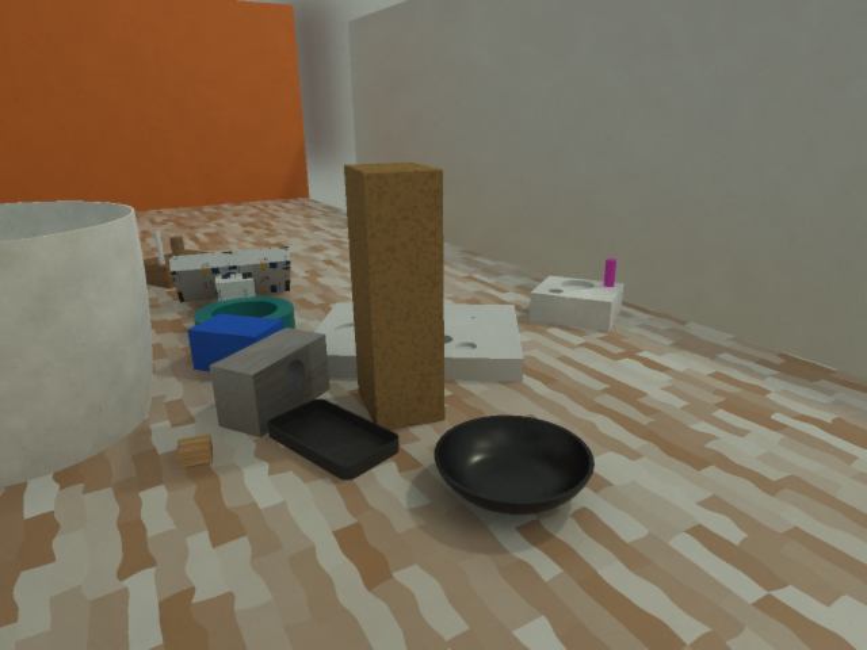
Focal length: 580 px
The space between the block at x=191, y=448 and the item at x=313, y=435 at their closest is 4.3 cm.
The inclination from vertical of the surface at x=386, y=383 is 0°.
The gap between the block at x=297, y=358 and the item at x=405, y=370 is 2.9 cm.
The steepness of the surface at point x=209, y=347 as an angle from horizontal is 90°.
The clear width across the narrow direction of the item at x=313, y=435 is 5.4 cm.
